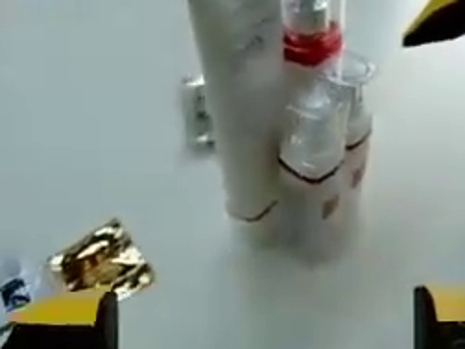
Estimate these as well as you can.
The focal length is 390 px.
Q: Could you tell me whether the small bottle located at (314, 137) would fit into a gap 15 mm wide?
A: No.
